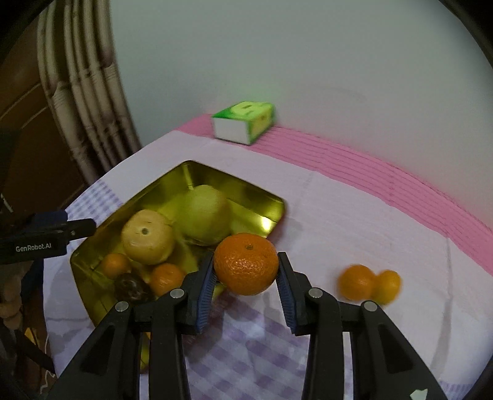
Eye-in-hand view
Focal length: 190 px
In pixel coordinates, is x of the tan round fruit near [148, 237] minus x of the mandarin near [245, 263] positive or negative?
negative
Measuring x from the photo's centre, increasing to the left, is the tan round fruit near [148, 237]'s horizontal error negative or positive?
positive
